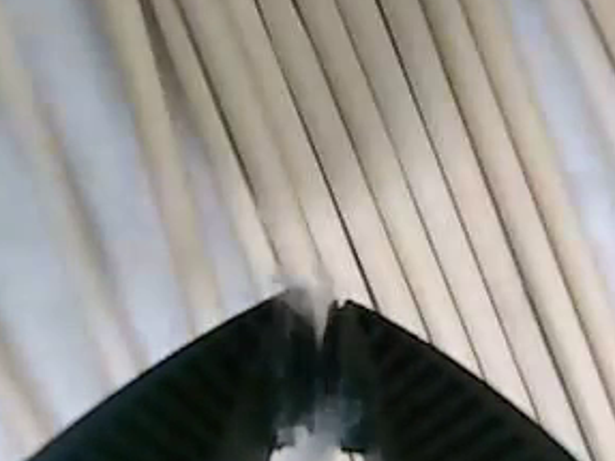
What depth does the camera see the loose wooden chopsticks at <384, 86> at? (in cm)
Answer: 15 centimeters or so.
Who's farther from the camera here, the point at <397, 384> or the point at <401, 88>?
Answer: The point at <401, 88> is farther.
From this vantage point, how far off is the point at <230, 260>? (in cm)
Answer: It's 15 centimeters away.
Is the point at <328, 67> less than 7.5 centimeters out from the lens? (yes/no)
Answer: no
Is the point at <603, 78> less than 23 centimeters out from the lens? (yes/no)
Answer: yes
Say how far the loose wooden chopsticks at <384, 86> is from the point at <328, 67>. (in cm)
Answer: It's about 1 centimeter.
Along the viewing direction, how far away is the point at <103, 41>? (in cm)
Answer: About 14 centimeters.
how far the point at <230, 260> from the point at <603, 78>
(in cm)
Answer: Close to 6 centimeters.
